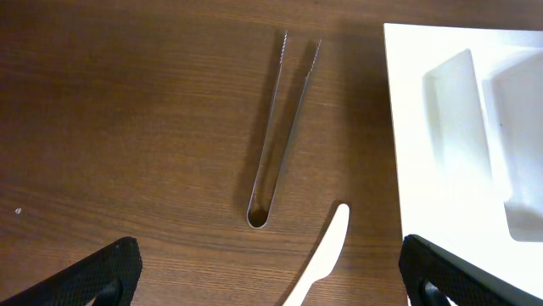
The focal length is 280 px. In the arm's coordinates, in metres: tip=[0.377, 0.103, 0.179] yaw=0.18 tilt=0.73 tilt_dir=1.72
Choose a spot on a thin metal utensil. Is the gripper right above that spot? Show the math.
Thin metal utensil: pixel (257, 217)
Spot straight below the gripper: (266, 238)
Error right in the picture ≈ -0.009 m
Error up in the picture ≈ 0.021 m
Picture right, in the arm's axes = (cos(yaw), sin(yaw)) = (cos(0.18), sin(0.18)) = (0.984, 0.179)
Picture up, in the arm's axes = (-sin(yaw), cos(yaw)) = (-0.179, 0.984)
Move = error right * picture right + error up * picture up = -0.009 * (0.984, 0.179) + 0.021 * (-0.179, 0.984) = (-0.013, 0.019) m
Goal = tip + move = (0.377, 0.103) + (-0.013, 0.019) = (0.364, 0.122) m
Distance to move = sqrt((-0.013)^2 + 0.019^2) = 0.023 m
Lined up (within 0.02 m)? 0.023 >= 0.02, so no
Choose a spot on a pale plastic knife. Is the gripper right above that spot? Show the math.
Pale plastic knife: pixel (325, 257)
Spot straight below the gripper: (266, 238)
Error right in the picture ≈ 0.059 m
Error up in the picture ≈ -0.019 m
Picture right, in the arm's axes = (cos(yaw), sin(yaw)) = (cos(0.18), sin(0.18)) = (0.984, 0.179)
Picture up, in the arm's axes = (-sin(yaw), cos(yaw)) = (-0.179, 0.984)
Move = error right * picture right + error up * picture up = 0.059 * (0.984, 0.179) + (-0.019) * (-0.179, 0.984) = (0.061, -0.008) m
Goal = tip + move = (0.377, 0.103) + (0.061, -0.008) = (0.438, 0.095) m
Distance to move = sqrt(0.061^2 + (-0.008)^2) = 0.062 m
Lined up (within 0.02 m)? 0.062 >= 0.02, so no
